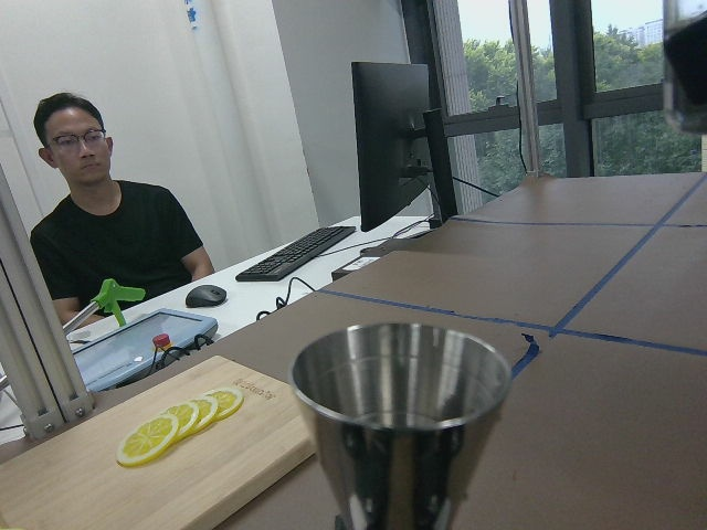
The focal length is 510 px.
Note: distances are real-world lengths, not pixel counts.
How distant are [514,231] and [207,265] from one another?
1101 millimetres

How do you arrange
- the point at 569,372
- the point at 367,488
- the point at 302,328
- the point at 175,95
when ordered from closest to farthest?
the point at 367,488
the point at 569,372
the point at 302,328
the point at 175,95

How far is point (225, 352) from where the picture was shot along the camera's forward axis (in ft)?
2.21

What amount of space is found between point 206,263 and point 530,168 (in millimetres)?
1059

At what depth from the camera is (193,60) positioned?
101.30 inches

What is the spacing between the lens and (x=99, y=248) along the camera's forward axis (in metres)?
1.56

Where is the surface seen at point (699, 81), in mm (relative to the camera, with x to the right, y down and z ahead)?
(103, -56, 153)

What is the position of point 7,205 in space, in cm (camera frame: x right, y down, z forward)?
(-34.5, -6.2, 50.9)

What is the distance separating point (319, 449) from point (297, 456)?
9.16 inches

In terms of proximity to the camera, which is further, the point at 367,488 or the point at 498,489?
the point at 498,489

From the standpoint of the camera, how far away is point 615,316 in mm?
569

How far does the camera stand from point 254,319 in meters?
1.08

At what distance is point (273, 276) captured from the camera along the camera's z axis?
1300mm

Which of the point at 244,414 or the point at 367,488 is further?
the point at 244,414

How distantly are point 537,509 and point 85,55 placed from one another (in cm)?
264.9

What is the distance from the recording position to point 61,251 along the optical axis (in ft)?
4.97

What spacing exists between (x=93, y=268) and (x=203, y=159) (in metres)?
1.35

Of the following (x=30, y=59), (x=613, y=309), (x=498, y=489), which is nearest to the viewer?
(x=498, y=489)

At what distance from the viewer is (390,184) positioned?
1101 mm

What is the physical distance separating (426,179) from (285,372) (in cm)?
82.8

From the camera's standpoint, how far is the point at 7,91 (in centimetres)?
211.7

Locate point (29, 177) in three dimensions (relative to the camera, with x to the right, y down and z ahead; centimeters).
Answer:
(-139.3, -38.9, 219.4)
